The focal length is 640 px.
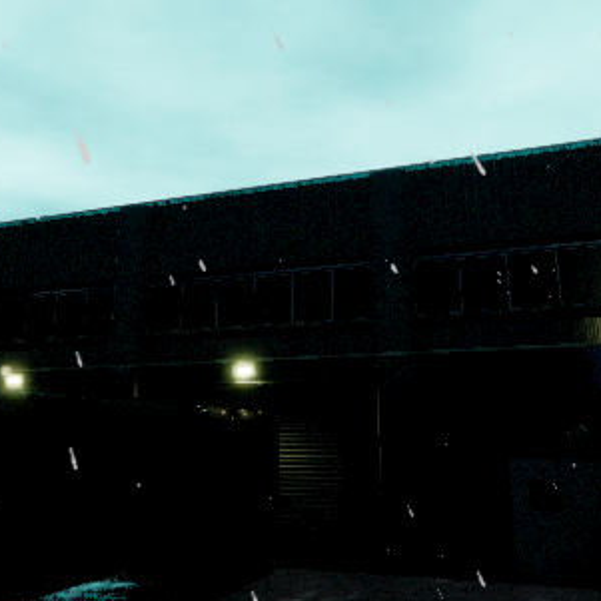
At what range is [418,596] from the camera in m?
13.2

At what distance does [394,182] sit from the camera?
56.2 feet

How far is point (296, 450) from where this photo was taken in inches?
671

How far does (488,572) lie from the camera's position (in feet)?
48.5

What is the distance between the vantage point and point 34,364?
65.6 feet

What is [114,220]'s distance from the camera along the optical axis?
20148 millimetres

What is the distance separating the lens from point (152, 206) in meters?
19.8

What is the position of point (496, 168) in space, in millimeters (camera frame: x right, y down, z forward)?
(5048, -3463, 16547)

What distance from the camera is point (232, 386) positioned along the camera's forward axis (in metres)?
18.1

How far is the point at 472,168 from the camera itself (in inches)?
659
